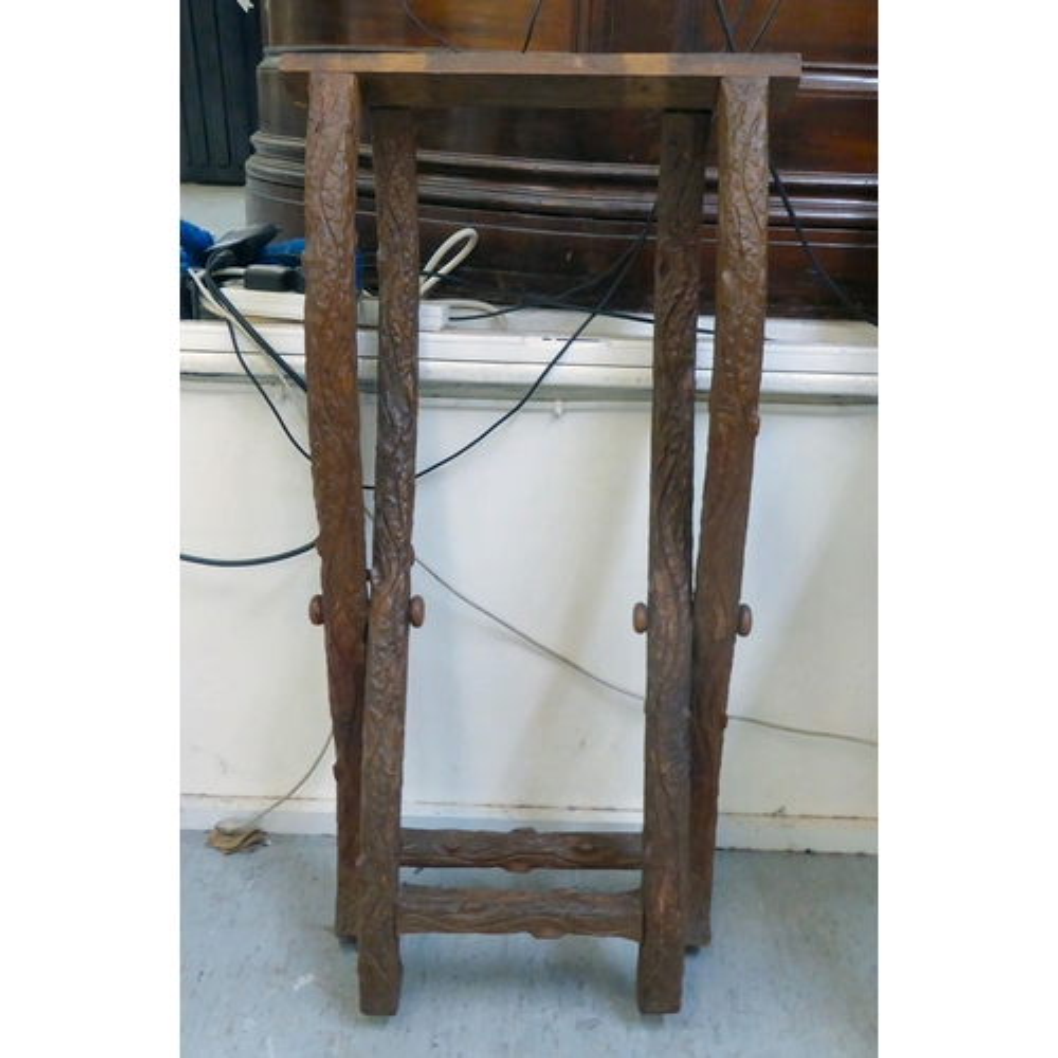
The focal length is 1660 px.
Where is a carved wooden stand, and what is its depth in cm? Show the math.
Position in the image: (671, 491)
Edge pixels: (527, 932), (544, 60)
Span in pixels = sqrt((544 - 527)^2 + (932 - 60)^2) = 872 px
Physical span ≈ 71.0 cm
Depth = focal length * physical span / span in pixels = 1660 * 71.0 / 872 = 135.2 cm
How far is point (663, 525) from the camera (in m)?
1.38
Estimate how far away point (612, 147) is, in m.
1.55
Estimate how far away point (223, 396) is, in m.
1.50
